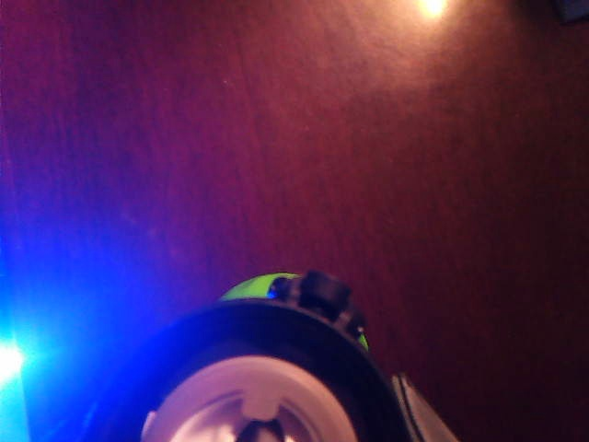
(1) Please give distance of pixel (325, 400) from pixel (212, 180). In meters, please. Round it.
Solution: Somewhere around 0.18 m.
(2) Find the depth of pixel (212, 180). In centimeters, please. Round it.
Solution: 24 cm.
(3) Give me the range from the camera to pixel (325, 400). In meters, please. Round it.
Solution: Maybe 0.08 m.
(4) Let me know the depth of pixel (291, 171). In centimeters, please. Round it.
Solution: 24 cm, roughly.
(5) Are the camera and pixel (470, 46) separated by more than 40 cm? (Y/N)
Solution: N
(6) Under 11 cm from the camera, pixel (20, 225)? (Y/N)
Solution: N
